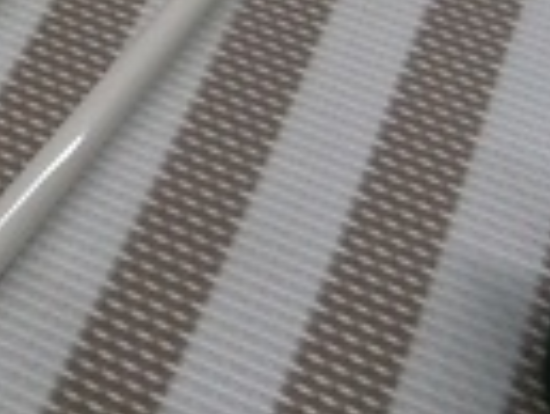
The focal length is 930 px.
<question>Tell me how far into the scene the lone white chopstick at 108,117 sits, measured from the camera. Report lengths in centimetres.</question>
<answer>Roughly 11.2 centimeters.</answer>
<question>The striped mat at 492,96 is how far from the camera? Report lengths in centimetres.</question>
<answer>Roughly 12.2 centimeters.</answer>
<question>How far away from the viewer does pixel 257,130 sit? Report lengths in centimetres.</question>
<answer>Roughly 11.5 centimeters.</answer>
<question>How distant is the striped mat at 492,96 from the lone white chopstick at 108,117? Report lengths in centimetres.</question>
<answer>Roughly 4.8 centimeters.</answer>
<question>I'd like the distance from the camera to pixel 44,313. Report lengths in centimetres.</question>
<answer>Roughly 10.2 centimeters.</answer>
<question>distance camera pixel 466,386
Report lengths in centimetres.</question>
<answer>Roughly 10.7 centimeters.</answer>
<question>Depth reading at pixel 117,2? Report lengths in centimetres.</question>
<answer>Roughly 11.9 centimeters.</answer>
<question>Tell me the distance between the camera and pixel 283,49. Report lengths in centimetres.</question>
<answer>Roughly 12.0 centimeters.</answer>
